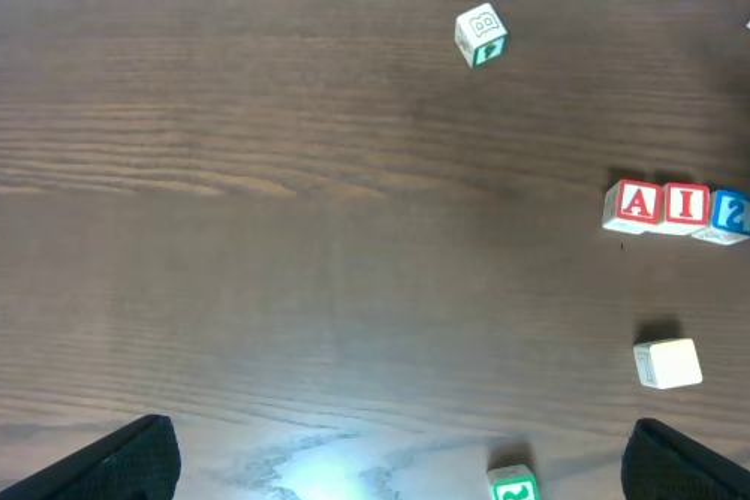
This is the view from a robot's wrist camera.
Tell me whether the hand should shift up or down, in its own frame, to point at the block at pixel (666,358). down
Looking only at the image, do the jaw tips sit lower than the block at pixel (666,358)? yes
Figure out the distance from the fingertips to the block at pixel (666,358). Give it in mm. 298 mm
